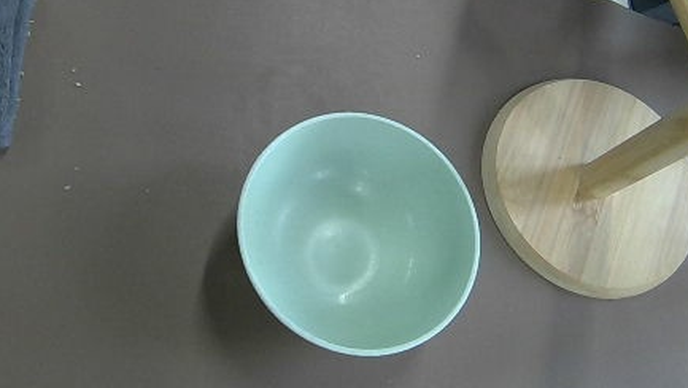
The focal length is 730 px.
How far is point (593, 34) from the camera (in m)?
0.538
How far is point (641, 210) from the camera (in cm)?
47.9
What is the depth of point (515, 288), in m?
0.458
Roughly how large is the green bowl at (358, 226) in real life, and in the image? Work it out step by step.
Physical size ≈ 13.4 cm
Edges: (269, 145), (447, 324)
Apparent size = sqrt((447 - 269)^2 + (324 - 145)^2) = 252 px
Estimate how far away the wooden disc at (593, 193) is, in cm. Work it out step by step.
Physical size ≈ 14.8 cm
Edges: (523, 92), (656, 285)
Apparent size = sqrt((656 - 523)^2 + (285 - 92)^2) = 234 px
Depth = focal length * physical size / apparent size = 730 * 14.8 / 234 = 46.2 cm
